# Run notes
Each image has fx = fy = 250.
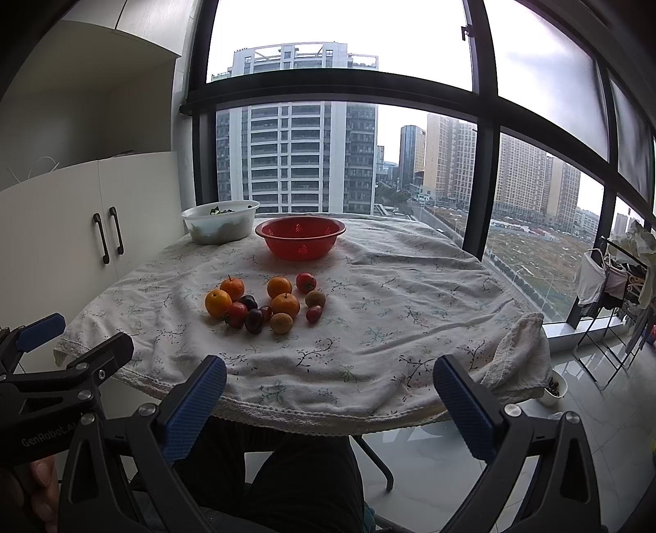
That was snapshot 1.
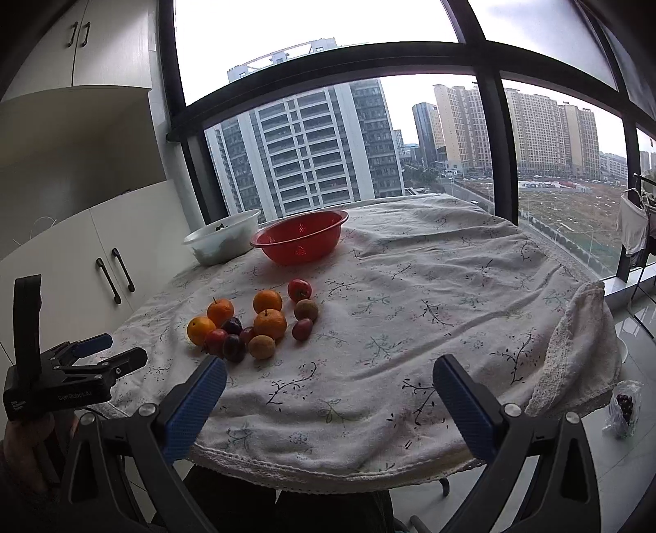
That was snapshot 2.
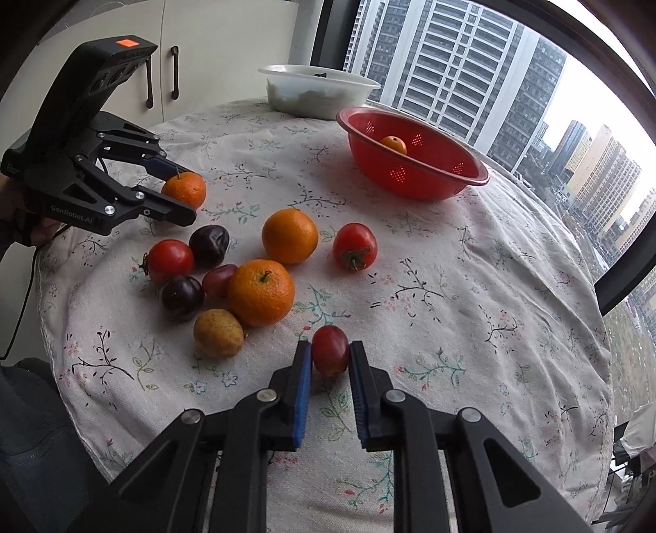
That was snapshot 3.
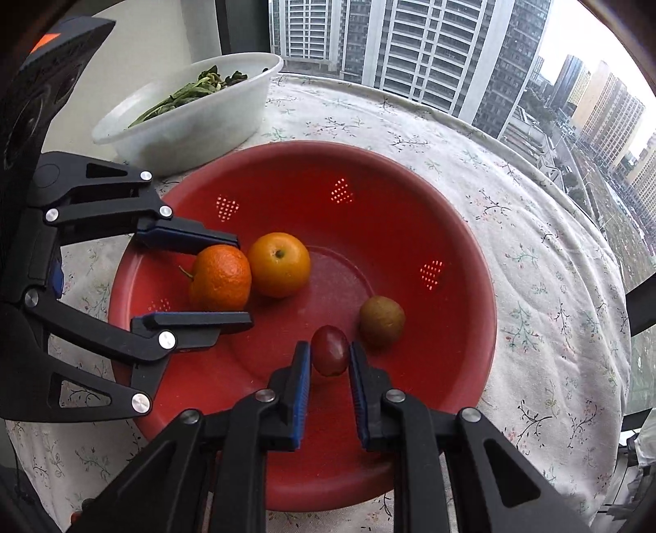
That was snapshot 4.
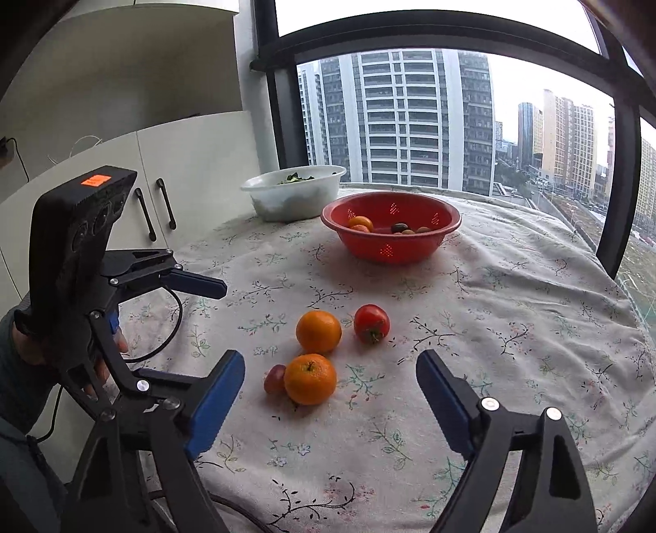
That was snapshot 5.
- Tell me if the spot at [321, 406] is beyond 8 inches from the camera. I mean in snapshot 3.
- No
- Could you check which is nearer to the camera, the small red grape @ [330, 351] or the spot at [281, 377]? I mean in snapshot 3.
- The spot at [281, 377]
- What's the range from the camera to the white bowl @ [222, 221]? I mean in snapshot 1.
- 22.7 inches
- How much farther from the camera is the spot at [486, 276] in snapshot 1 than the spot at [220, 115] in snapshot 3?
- 4.2 inches
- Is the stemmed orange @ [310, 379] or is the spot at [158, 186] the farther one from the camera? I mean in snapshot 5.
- The spot at [158, 186]
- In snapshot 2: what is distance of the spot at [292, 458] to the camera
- 5.7 inches
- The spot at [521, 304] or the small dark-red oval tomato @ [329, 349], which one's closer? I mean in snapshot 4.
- The small dark-red oval tomato @ [329, 349]
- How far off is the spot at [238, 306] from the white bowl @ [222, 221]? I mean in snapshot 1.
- 13.9 inches
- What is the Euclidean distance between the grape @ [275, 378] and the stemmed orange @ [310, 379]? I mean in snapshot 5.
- 1.3 inches
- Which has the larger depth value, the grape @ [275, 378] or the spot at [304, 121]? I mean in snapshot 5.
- The spot at [304, 121]
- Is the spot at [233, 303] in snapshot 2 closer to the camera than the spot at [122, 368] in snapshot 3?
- No
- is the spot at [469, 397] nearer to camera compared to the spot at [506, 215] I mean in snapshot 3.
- Yes
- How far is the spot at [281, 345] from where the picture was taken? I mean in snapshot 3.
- 5.5 inches
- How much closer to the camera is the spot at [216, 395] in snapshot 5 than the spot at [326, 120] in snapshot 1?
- 30.7 inches
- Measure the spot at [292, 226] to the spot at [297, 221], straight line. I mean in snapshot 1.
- 0.7 inches
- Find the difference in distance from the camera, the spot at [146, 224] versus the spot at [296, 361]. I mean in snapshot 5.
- 11.0 inches
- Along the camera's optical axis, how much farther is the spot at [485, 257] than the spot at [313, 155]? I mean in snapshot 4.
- 1.4 inches
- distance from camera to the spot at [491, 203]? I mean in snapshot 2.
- 35.1 inches
